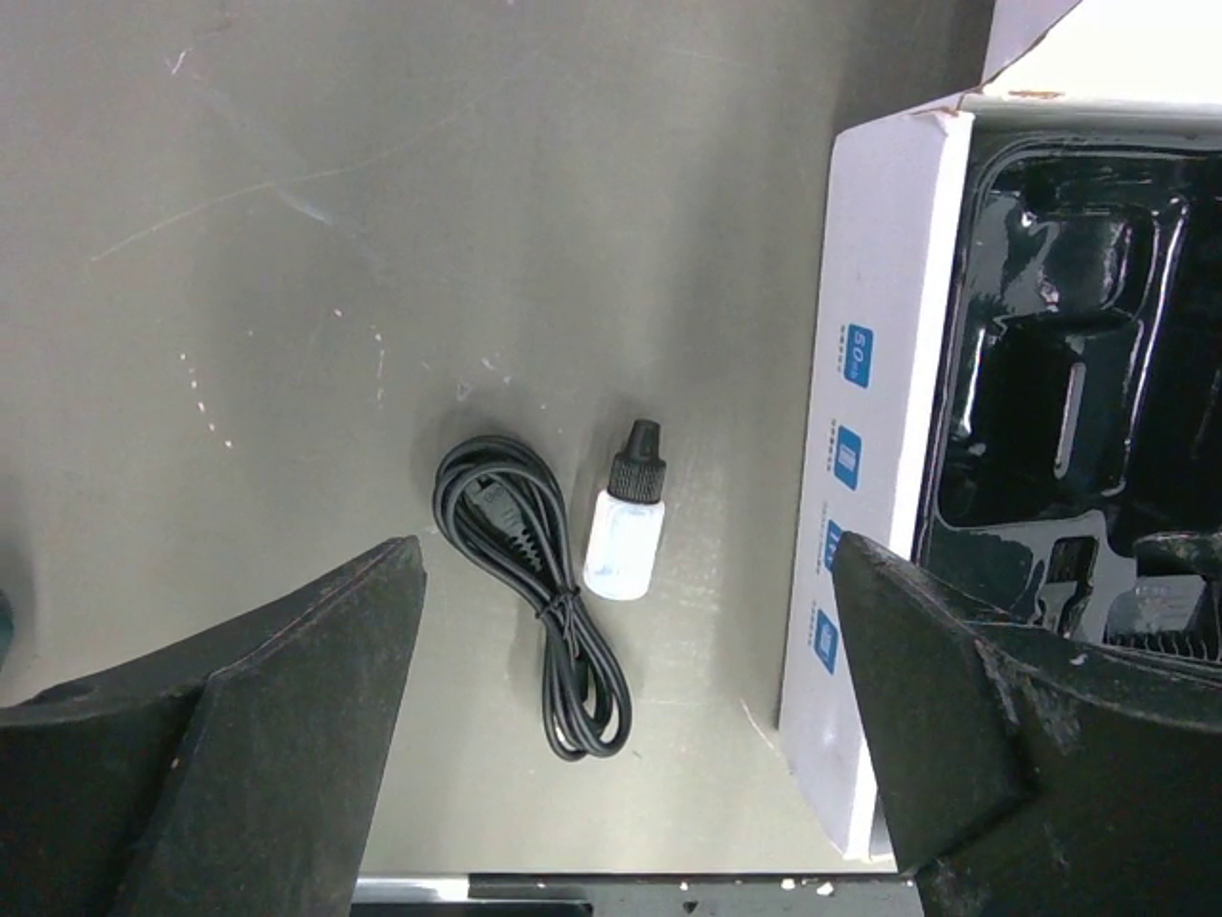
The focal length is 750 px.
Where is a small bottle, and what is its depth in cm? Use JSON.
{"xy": [631, 511], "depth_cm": 22.0}
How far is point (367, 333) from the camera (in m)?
0.207
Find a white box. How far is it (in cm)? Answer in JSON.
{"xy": [1093, 62], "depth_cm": 15.3}
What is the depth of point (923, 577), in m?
0.116
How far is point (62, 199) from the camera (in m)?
0.184
